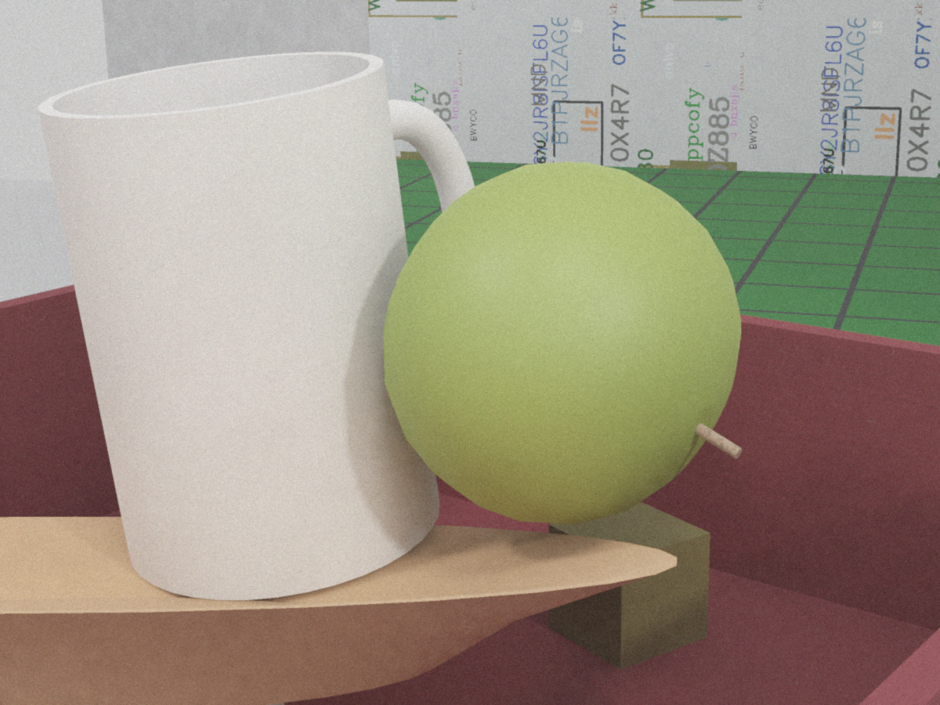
Distance between the mug at pixel 247,312 and the block at pixel 645,603 please Answer: Straight line: 122 mm.
Which is nearest the camera out of the mug at pixel 247,312 and the surface at 37,623? Answer: That would be the surface at 37,623.
State how much farther from the camera the block at pixel 645,603 is than the surface at 193,269. Answer: Just about 49 mm.
In this image, which is closer: the surface at 540,537 or the surface at 79,324? Answer: The surface at 540,537 is the nearer one.
From this vantage point, how far off is the surface at 95,489? Answer: 458 mm from the camera.
Let me know the depth of the surface at 19,586. Answer: Its depth is about 343 mm.
What's the depth to the surface at 442,220? Answer: I'd say 315 mm.
